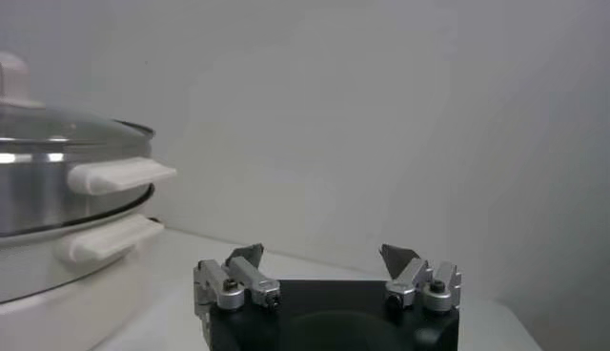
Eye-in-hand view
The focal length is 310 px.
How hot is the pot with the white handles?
The photo can't show how hot it is.
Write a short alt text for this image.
Robot gripper near a lidded cooker with white handles
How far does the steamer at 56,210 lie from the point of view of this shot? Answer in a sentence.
The estimated depth of the steamer at 56,210 from the camera is 24.9 centimetres.
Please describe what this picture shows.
A robot gripper with two metal-jointed fingers is at the bottom of the view, with a lidded, white-handled steamer or pot on a white surface at the left and a plain pale wall behind.
